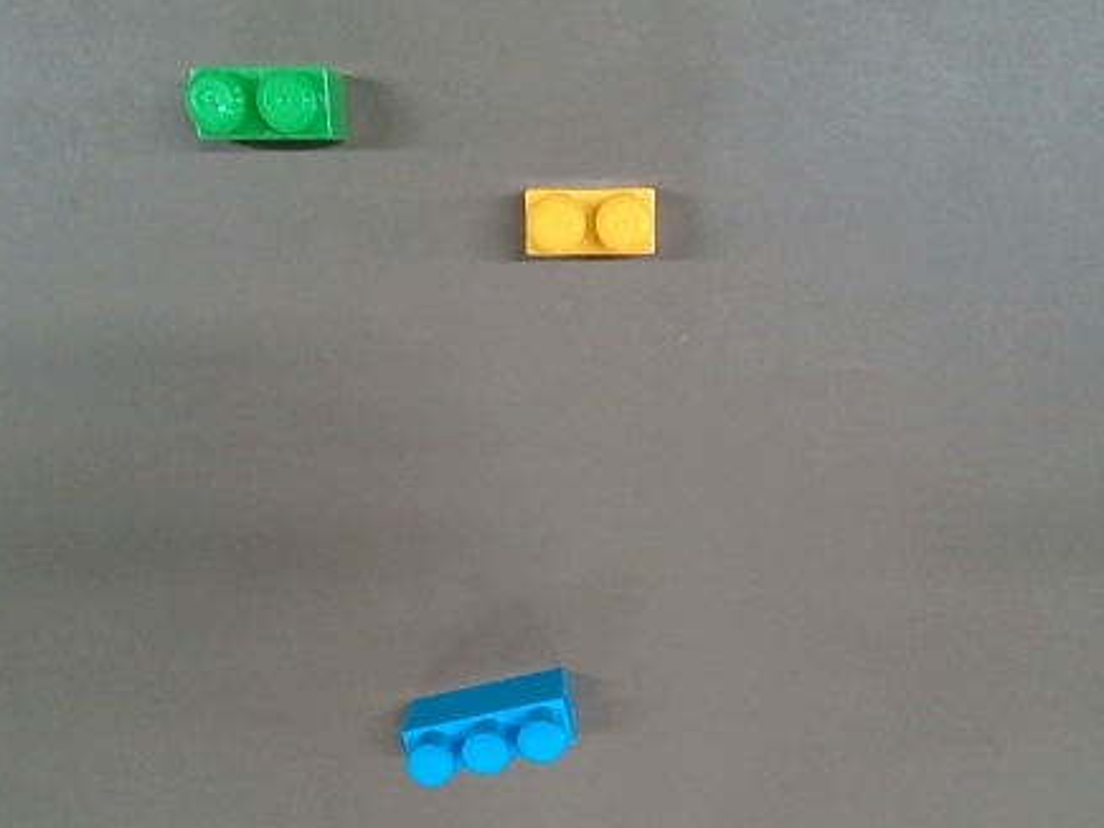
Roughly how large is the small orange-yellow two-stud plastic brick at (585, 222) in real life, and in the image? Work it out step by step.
Real span ≈ 6.0 cm
Edge pixels: (526, 222), (653, 222)
Span in pixels = 653 - 526 = 127 px
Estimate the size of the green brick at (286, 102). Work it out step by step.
Real span ≈ 6.8 cm
Edge pixels: (189, 102), (343, 102)
Span in pixels = 343 - 189 = 154 px
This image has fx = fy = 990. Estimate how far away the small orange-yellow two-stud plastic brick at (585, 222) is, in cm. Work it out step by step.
Depth = focal length × real span / span in pixels = 990 × 6.0 / 127 = 46.8 cm
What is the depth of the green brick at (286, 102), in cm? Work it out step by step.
Depth = focal length × real span / span in pixels = 990 × 6.8 / 154 = 43.7 cm
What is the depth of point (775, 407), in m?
0.541
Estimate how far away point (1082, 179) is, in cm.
50.6
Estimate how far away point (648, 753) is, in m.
0.610
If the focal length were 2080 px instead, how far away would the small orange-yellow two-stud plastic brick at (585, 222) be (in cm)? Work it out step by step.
Depth = focal length × real span / span in pixels = 2080 × 6.0 / 127 = 98.3 cm
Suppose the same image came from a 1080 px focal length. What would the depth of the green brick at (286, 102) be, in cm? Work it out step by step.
Depth = focal length × real span / span in pixels = 1080 × 6.8 / 154 = 47.7 cm
